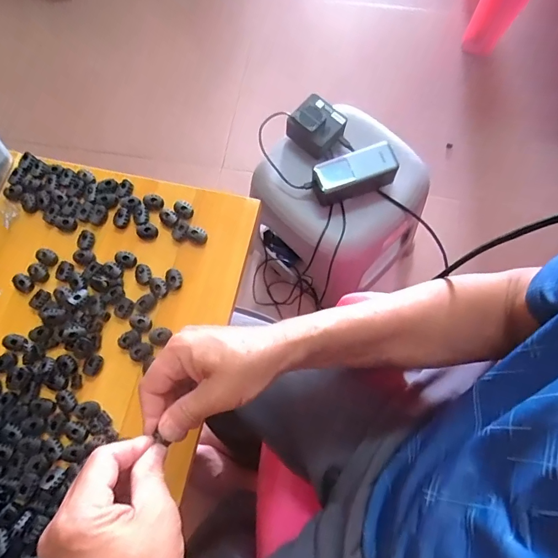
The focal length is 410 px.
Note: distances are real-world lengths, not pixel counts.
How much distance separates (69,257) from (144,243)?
0.082 m

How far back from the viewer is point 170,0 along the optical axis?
4.232 feet

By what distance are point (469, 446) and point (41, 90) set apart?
144.2 cm

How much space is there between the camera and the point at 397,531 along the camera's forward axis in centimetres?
36.0

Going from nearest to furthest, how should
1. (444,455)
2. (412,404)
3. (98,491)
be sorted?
(98,491)
(444,455)
(412,404)

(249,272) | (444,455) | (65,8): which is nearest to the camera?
(444,455)

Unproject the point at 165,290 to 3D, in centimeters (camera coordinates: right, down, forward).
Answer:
(-11.9, 1.2, 43.1)

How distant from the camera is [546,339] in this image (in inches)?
11.49

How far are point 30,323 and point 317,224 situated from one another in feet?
1.402

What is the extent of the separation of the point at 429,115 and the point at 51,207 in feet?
5.115

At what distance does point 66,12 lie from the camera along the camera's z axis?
1.196 metres

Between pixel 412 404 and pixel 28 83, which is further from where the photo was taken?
pixel 28 83

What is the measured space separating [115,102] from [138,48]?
18.9 centimetres

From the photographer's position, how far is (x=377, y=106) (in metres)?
1.647

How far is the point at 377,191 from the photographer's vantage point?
67.6 cm

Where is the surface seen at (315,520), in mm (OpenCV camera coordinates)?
(45, 301, 509)

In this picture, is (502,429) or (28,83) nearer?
(502,429)

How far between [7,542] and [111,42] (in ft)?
4.457

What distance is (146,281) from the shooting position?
1.430ft

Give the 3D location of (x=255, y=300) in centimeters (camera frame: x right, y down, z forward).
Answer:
(-5.3, 4.7, 91.5)

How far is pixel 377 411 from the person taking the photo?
46.7 centimetres

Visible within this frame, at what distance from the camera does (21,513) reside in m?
0.369

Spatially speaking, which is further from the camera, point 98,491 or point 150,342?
point 150,342
